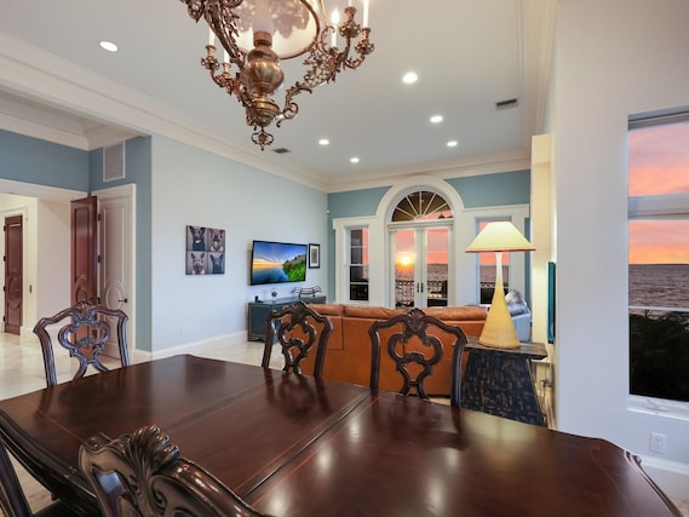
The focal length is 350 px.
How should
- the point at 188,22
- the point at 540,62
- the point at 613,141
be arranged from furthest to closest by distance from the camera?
the point at 540,62 → the point at 188,22 → the point at 613,141

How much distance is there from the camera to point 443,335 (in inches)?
131

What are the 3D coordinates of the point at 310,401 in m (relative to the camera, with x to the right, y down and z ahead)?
(-0.14, 0.60, 1.44)

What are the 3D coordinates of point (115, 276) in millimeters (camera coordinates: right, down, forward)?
(-3078, 241, 4519)

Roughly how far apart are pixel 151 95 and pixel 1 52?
4.16 feet

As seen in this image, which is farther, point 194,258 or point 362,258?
point 362,258

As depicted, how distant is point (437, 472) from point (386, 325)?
765mm

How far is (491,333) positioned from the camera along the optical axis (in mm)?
2545

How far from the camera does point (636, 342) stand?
223cm

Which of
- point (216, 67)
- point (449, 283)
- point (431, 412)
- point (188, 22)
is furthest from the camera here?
point (449, 283)

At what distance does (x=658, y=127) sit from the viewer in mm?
2149

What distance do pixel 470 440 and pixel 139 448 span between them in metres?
1.02

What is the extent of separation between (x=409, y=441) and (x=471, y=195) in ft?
20.1

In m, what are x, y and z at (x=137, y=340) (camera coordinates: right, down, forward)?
(-2.65, 1.05, 4.31)

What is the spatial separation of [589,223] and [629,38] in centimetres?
108

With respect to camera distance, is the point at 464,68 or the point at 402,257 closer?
the point at 464,68

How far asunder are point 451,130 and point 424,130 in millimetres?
388

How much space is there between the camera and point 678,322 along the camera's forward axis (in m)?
2.16

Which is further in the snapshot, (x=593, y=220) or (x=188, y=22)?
(x=188, y=22)

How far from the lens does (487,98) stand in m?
4.15

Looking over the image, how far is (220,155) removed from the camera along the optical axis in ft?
17.0

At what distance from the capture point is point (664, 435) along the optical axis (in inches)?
79.3

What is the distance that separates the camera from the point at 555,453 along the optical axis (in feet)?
3.47
